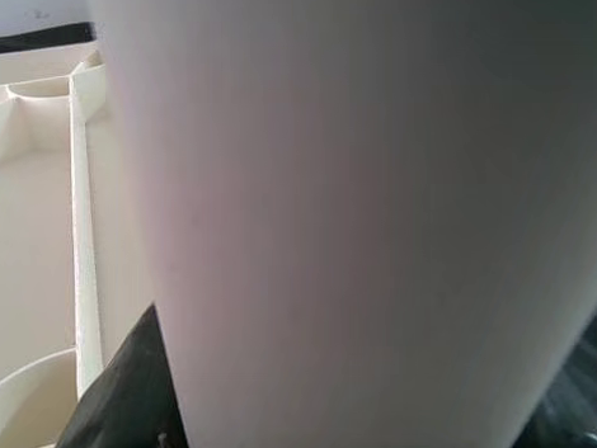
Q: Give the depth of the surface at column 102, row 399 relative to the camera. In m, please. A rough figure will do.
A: About 0.06 meters.
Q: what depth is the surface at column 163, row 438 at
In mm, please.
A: The camera is 58 millimeters from the surface at column 163, row 438.
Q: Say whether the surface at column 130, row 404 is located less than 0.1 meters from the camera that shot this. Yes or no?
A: Yes.
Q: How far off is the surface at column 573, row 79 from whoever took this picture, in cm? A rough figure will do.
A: The surface at column 573, row 79 sits about 4 centimeters away.
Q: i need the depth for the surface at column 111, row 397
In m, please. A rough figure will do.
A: The camera is 0.06 meters from the surface at column 111, row 397.
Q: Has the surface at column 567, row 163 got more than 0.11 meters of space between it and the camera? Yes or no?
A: No.
